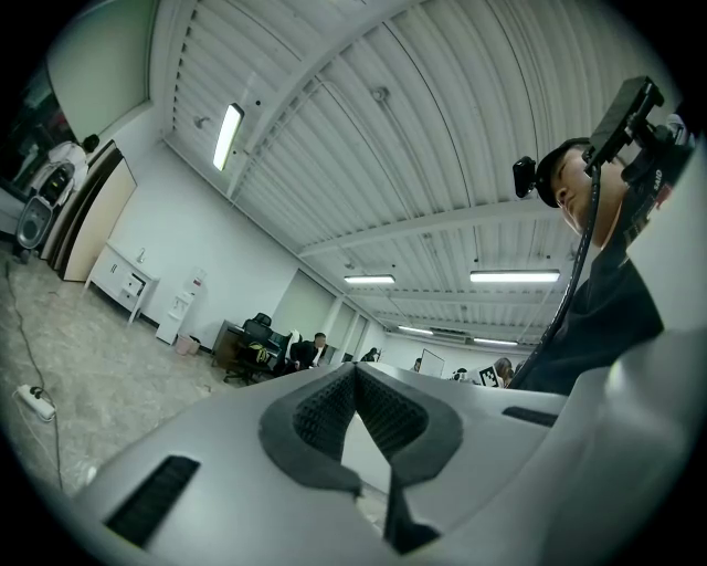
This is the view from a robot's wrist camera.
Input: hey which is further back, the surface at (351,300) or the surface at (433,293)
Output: The surface at (351,300)
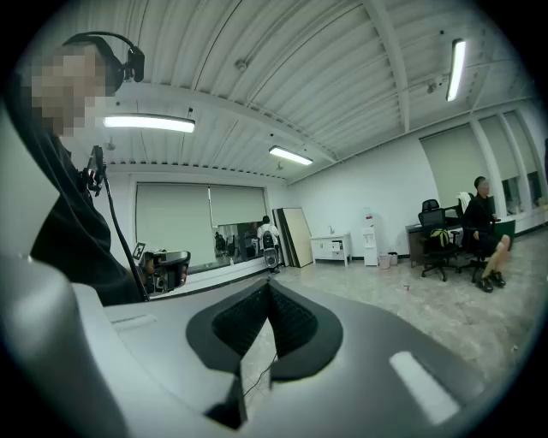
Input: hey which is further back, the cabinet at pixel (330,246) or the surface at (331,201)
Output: The surface at (331,201)
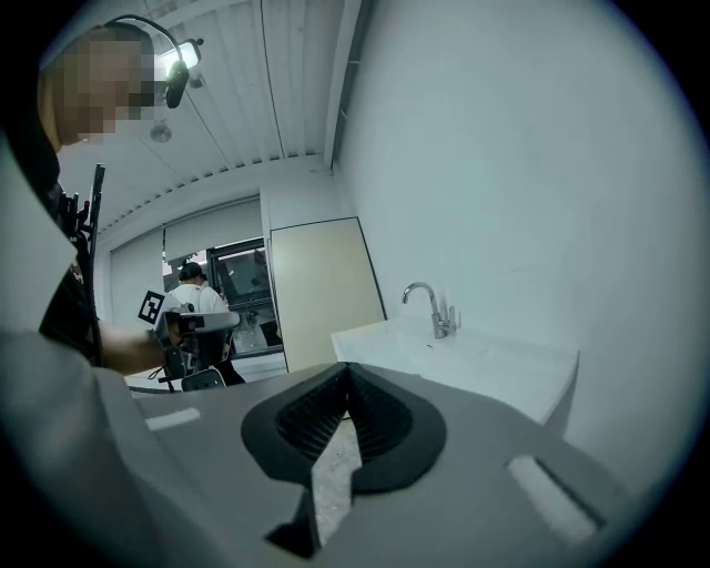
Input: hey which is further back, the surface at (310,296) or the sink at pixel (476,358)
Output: The surface at (310,296)
